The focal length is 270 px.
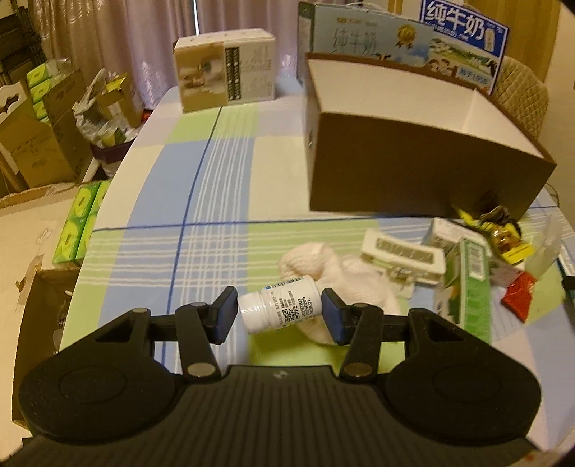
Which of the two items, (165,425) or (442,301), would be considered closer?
(165,425)

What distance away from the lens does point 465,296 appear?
0.167m

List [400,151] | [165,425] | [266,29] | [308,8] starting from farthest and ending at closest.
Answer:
1. [266,29]
2. [308,8]
3. [400,151]
4. [165,425]

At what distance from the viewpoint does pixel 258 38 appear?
1.262 ft

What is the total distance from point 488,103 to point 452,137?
284 mm

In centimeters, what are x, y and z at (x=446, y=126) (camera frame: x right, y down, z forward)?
(33.1, -20.7, 44.0)

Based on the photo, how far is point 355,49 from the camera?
424 mm

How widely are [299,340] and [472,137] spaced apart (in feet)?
0.820

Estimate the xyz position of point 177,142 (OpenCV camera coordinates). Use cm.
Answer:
(-16.6, -13.8, 39.0)

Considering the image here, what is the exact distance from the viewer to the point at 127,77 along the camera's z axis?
0.760m

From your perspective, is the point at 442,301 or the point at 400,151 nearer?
the point at 442,301

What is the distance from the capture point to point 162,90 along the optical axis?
124.3 centimetres

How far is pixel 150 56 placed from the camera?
1.067m

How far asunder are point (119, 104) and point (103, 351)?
98.6 centimetres

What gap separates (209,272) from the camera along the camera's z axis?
0.247 m

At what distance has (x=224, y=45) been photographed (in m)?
0.374

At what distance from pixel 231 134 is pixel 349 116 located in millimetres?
245

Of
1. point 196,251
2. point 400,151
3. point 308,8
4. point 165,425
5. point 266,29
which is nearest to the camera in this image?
point 165,425

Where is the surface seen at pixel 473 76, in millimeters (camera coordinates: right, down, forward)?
(463, -370, 448)

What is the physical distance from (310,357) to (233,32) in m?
0.561

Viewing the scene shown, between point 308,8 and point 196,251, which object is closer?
point 196,251

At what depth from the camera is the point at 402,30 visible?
39.1cm

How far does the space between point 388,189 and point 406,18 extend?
429 millimetres
